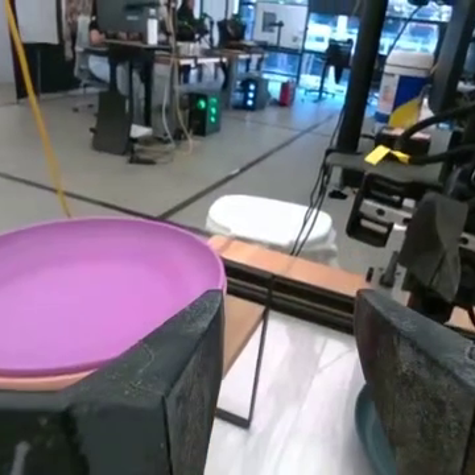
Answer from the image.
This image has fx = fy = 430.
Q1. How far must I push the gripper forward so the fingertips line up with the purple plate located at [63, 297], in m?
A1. 0.174

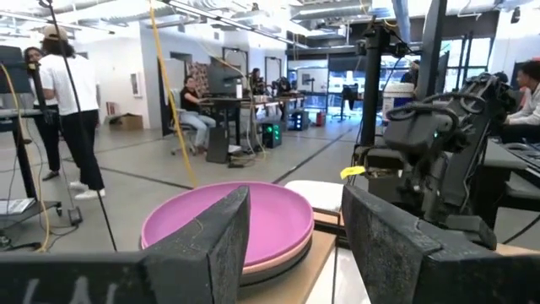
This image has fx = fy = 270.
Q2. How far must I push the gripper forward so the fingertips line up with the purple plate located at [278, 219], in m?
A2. 0.193

